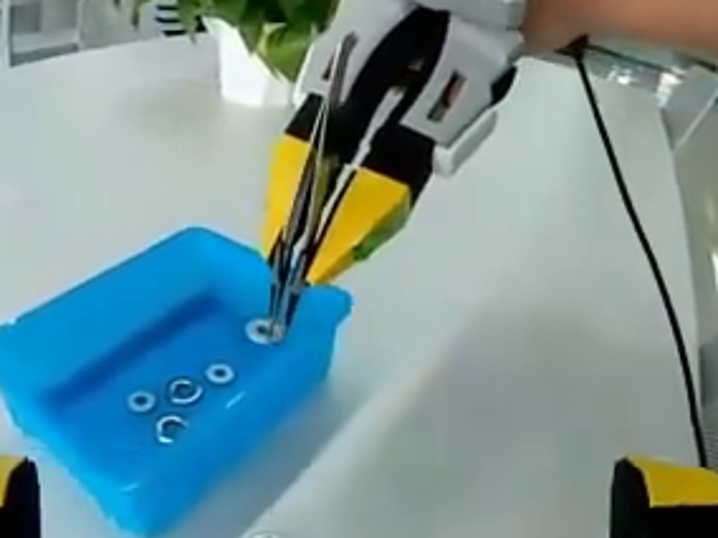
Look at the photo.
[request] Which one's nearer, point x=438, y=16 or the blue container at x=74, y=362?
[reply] I'd say point x=438, y=16.
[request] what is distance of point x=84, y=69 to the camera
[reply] 87.5 centimeters, roughly.
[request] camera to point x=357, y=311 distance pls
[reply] About 36.7 centimeters.
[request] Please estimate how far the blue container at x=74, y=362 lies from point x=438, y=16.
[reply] ~26.0 centimeters
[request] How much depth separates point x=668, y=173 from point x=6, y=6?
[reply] Roughly 97.4 centimeters.
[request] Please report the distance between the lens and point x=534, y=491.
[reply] Approximately 25.3 centimeters.
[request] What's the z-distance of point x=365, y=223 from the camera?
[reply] Approximately 18.9 centimeters.
